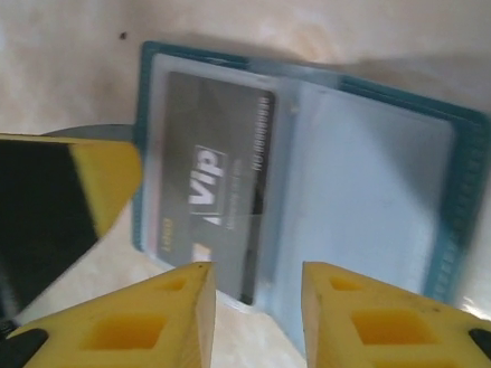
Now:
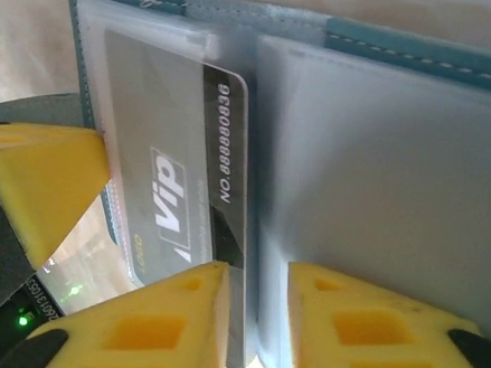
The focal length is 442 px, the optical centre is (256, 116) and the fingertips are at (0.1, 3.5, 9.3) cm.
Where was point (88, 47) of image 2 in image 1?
[154, 87]
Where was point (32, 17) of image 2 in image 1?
[89, 66]
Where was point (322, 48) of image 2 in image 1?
[338, 90]
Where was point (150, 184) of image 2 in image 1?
[189, 173]
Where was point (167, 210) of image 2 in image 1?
[203, 190]
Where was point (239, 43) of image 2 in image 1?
[285, 86]
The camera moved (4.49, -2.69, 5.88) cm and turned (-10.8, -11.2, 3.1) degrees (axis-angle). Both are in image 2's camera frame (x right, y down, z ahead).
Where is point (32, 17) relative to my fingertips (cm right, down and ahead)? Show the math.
In image 1: (89, 66)
Lens distortion: small
Without the rotation = (89, 66) rotated by (10.8, 11.2, -3.1) degrees = (173, -10)
Parallax in x = 173 − 32 = 141 px
Pixels from centre = 173 − 256 = -83 px
Depth = (focal length × move right − pixels from centre × move ahead) ÷ parallax = (442 × 4.49 − (-83) × 5.88) ÷ 141 = (1984.58 − (-488.04)) ÷ 141 = 2472.62 ÷ 141 = 17.5 cm
Right of the camera = (x − centre x) × depth ÷ focal length = (32 − 256) × 17.5 ÷ 442 = -8.9 cm
Down from the camera = (y − centre y) × depth ÷ focal length = (17 − 116) × 17.5 ÷ 442 = -3.9 cm
Offset = (right, down, depth) − fingertips = (-8.9, -3.9, 17.5) − (0.1, 3.5, 9.3) = (-9.0, -7.4, 8.2) cm
Between the fingers? no
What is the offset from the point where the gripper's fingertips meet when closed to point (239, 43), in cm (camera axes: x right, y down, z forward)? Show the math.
In image 1: (285, 86)
Lens distortion: small
Without the rotation = (285, 86) rotated by (10.8, 11.2, -3.1) degrees = (373, -7)
Parallax in x = 373 − 239 = 134 px
Pixels from centre = 373 − 256 = 117 px
Depth = (focal length × move right − pixels from centre × move ahead) ÷ parallax = (442 × 4.49 − 117 × 5.88) ÷ 134 = (1984.58 − 687.96) ÷ 134 = 1296.62 ÷ 134 = 9.7 cm
Right of the camera = (x − centre x) × depth ÷ focal length = (239 − 256) × 9.7 ÷ 442 = -0.4 cm
Down from the camera = (y − centre y) × depth ÷ focal length = (43 − 116) × 9.7 ÷ 442 = -1.6 cm
Offset = (right, down, depth) − fingertips = (-0.4, -1.6, 9.7) − (0.1, 3.5, 9.3) = (-0.5, -5.1, 0.4) cm
Between the fingers? no
